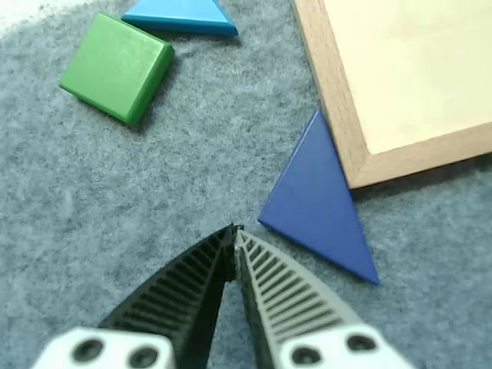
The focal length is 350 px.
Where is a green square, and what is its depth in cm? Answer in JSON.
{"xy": [118, 65], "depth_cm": 13.6}
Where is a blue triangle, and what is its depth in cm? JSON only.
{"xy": [308, 207], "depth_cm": 12.4}
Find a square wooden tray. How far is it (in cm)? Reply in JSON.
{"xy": [402, 67], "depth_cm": 12.8}
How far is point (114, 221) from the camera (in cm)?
14.3
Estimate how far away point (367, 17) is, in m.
0.131
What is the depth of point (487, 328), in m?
0.120
